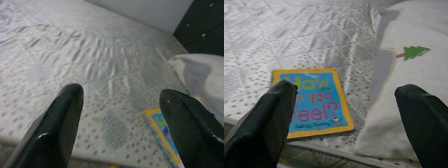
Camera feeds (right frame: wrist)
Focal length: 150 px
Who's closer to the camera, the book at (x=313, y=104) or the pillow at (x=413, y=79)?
The pillow, I think.
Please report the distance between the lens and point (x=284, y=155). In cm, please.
29.6 cm.
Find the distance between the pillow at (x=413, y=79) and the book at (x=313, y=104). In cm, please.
Around 20.8 cm, point to point.
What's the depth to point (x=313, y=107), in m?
Around 0.334 m.
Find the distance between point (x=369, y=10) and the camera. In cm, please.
The depth is 81.6 cm.
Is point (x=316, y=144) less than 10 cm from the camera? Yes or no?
No.
